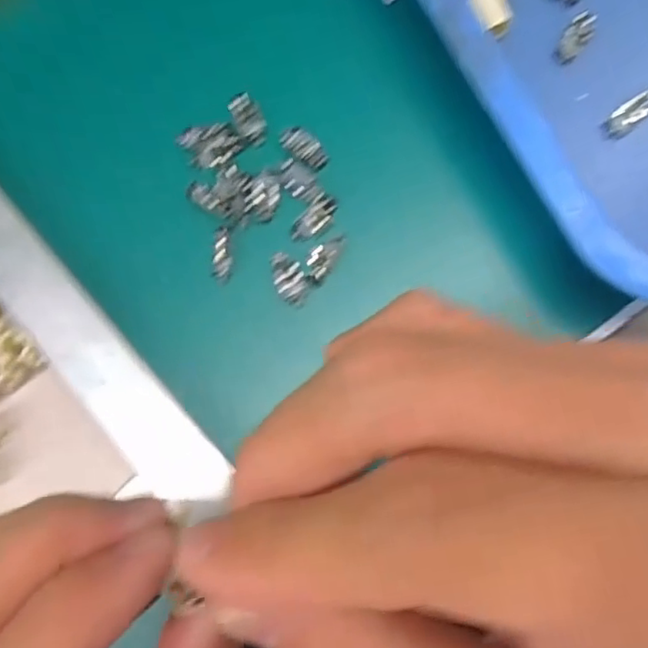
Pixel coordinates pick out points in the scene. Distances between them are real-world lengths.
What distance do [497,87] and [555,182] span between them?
0.161 ft

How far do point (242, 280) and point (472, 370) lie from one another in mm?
207

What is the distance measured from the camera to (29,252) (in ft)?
0.894

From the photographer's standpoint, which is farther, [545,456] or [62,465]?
[62,465]

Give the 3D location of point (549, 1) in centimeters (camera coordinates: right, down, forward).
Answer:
(11.2, -16.0, 30.5)

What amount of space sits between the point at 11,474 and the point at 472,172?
26.6 cm

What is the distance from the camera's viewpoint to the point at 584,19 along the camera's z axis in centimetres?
30.1

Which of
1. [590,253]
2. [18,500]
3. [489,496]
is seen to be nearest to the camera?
[489,496]

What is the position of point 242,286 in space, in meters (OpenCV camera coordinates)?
(-0.038, -0.018, 0.289)

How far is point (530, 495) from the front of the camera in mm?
81

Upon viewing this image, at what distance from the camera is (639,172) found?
0.969 feet

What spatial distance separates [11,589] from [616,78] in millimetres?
323

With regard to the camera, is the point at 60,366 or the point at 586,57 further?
the point at 586,57

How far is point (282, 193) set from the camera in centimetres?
29.4

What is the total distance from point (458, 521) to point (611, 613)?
2.2 cm

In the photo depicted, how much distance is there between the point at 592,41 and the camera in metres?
0.301

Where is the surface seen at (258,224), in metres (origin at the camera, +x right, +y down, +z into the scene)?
(-0.031, -0.047, 0.291)

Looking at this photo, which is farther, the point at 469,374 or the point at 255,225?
the point at 255,225

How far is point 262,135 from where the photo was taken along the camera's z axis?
300 millimetres

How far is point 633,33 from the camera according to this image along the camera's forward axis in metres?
0.301

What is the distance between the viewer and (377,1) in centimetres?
31.9

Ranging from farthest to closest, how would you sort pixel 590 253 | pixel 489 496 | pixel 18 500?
pixel 18 500 > pixel 590 253 > pixel 489 496

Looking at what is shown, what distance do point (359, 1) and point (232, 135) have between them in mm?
102
